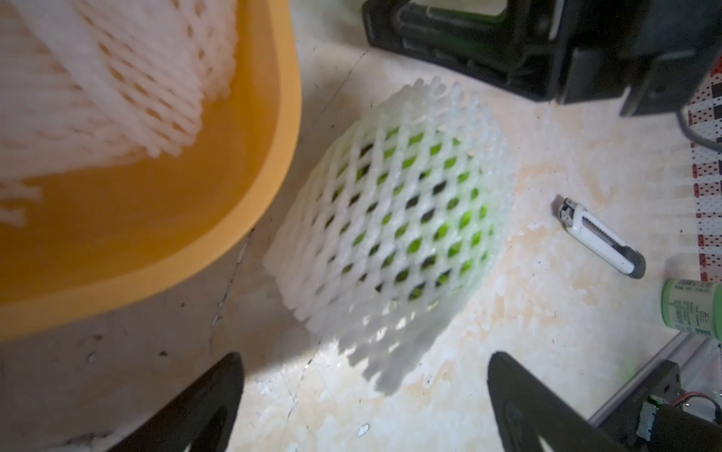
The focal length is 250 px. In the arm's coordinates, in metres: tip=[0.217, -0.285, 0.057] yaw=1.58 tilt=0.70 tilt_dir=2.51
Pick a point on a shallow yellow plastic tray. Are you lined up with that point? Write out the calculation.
Shallow yellow plastic tray: pixel (124, 229)
Going straight down, the gripper lands at: (326, 329)
Gap right in the image ≈ -0.085 m
Gap up in the image ≈ 0.050 m
Image right, in the arm's axes = (cos(yaw), sin(yaw)) = (cos(1.58), sin(1.58)) = (-0.009, 1.000)
Image up, in the arm's axes = (-sin(yaw), cos(yaw)) = (-1.000, -0.009)
Move = gap right × image right + gap up × image up = -0.085 × (-0.009, 1.000) + 0.050 × (-1.000, -0.009) = (-0.049, -0.085) m
Goal = tip + move = (0.217, -0.285) + (-0.049, -0.085) = (0.168, -0.370) m
Length of the move = √((-0.049)² + (-0.085)²) = 0.098 m
Lined up (within 0.02 m)? 0.098 ≥ 0.02, so no
